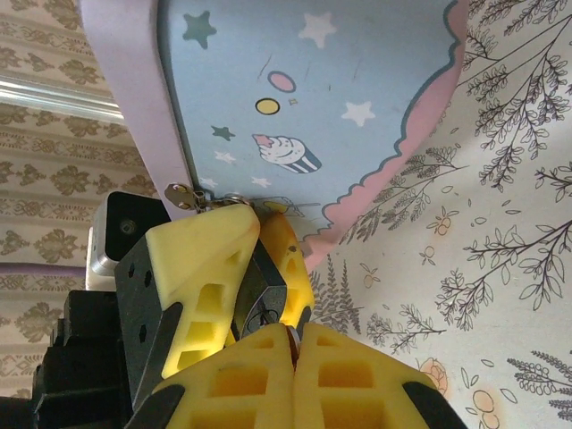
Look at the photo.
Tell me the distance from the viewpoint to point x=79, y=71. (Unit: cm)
70.5
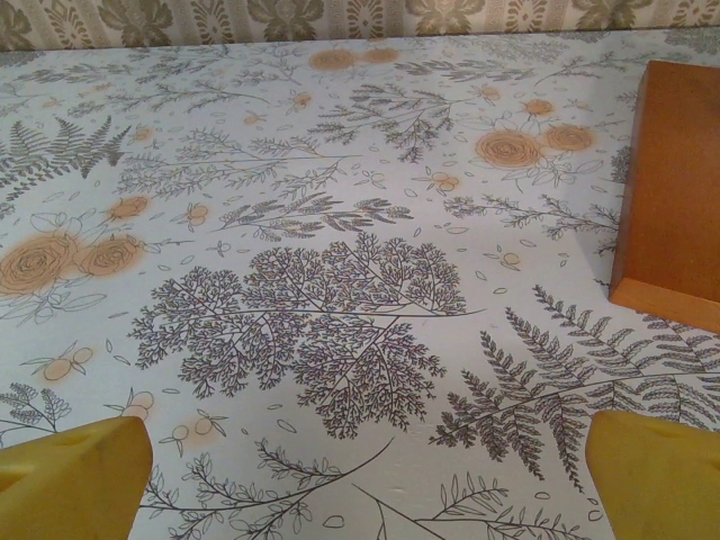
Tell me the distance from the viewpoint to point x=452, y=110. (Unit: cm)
30.9
